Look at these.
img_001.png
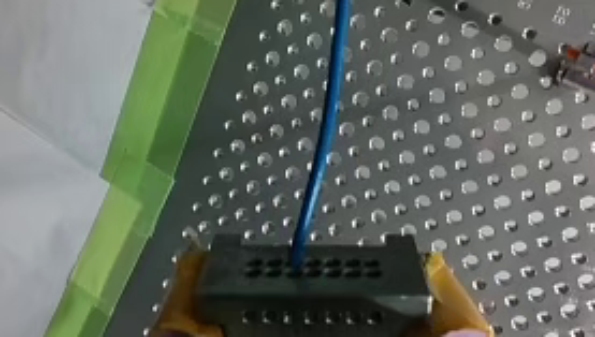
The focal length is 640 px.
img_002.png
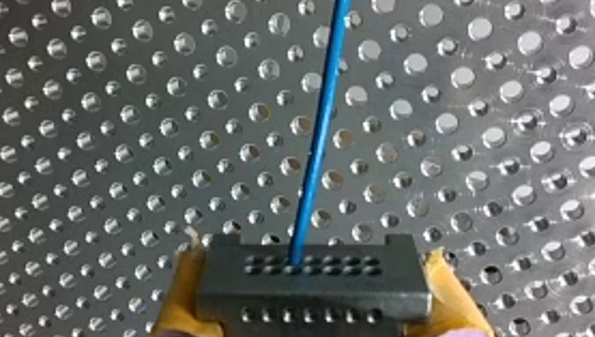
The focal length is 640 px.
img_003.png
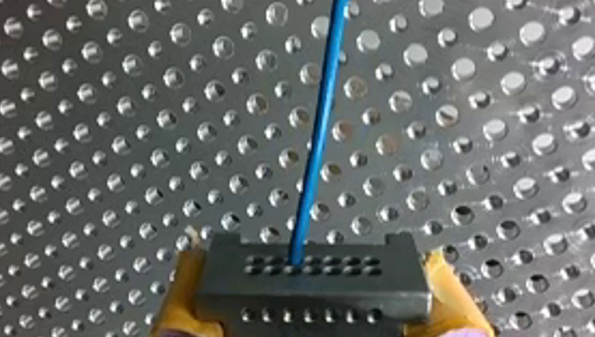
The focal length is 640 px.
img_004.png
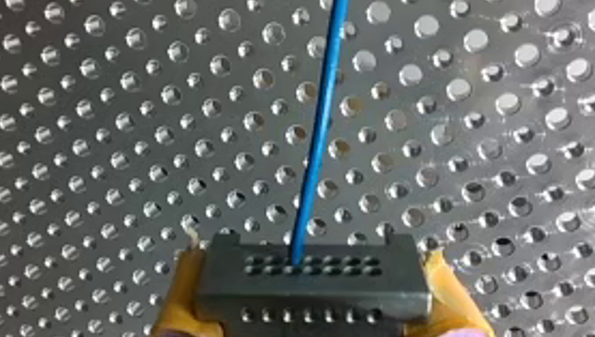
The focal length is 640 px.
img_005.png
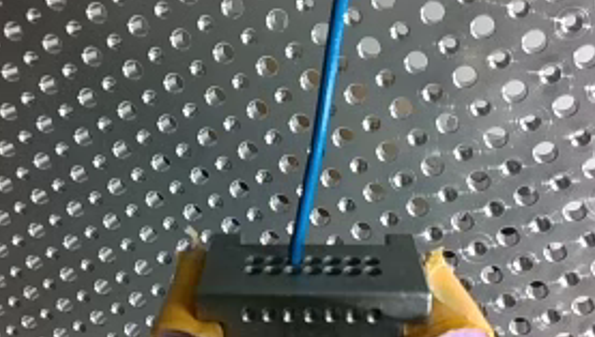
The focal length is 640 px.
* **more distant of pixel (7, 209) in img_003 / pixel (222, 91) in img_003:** pixel (7, 209) in img_003
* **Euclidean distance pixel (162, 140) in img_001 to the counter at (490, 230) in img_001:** 0.215 m
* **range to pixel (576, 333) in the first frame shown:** 0.373 m
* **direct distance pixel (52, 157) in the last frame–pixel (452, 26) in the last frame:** 0.200 m
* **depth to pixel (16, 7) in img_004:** 0.300 m
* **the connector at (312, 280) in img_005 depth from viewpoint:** 0.118 m
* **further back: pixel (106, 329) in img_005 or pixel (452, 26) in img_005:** pixel (106, 329) in img_005
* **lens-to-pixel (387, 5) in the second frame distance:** 0.264 m
